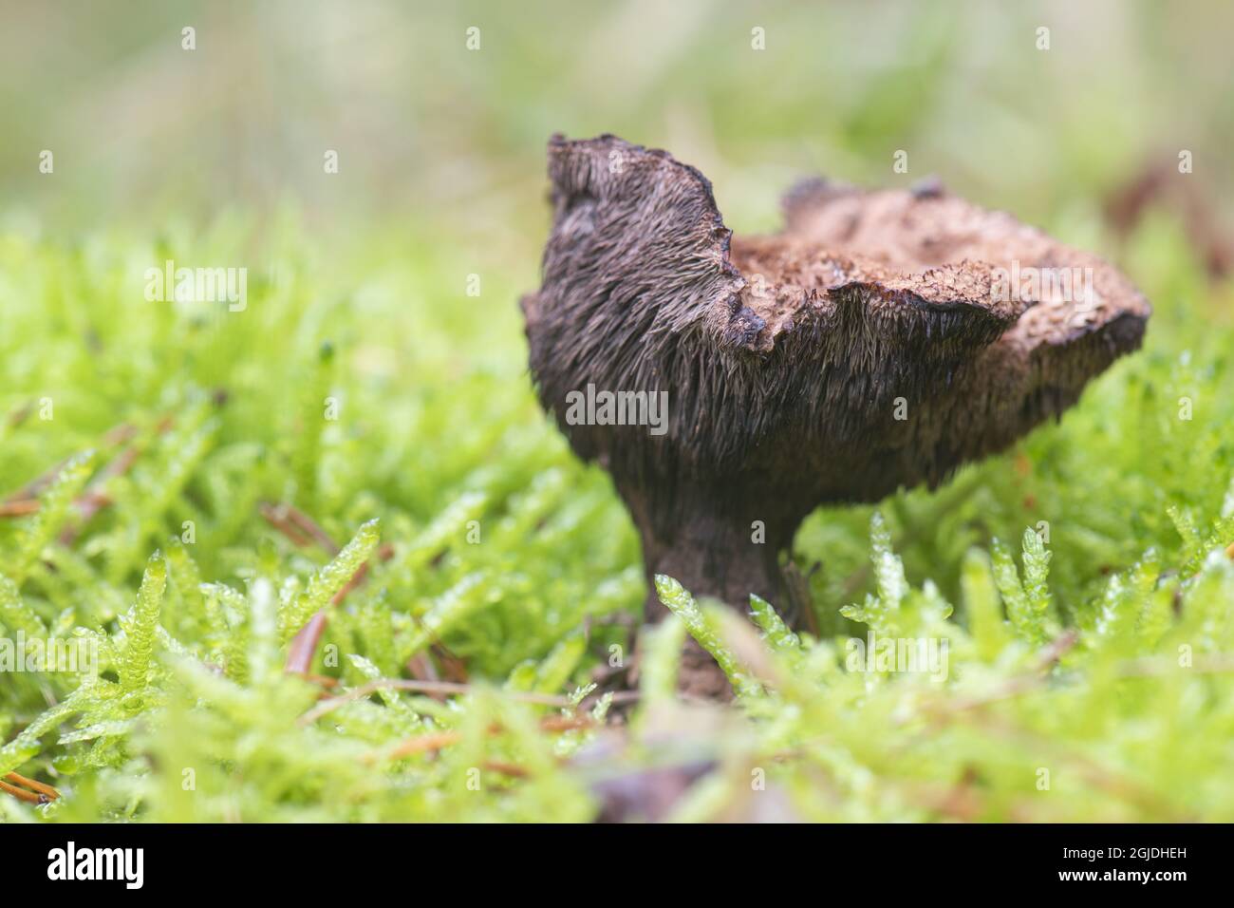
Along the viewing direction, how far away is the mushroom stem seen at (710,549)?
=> 147 mm.
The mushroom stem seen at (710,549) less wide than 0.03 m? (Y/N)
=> Y.
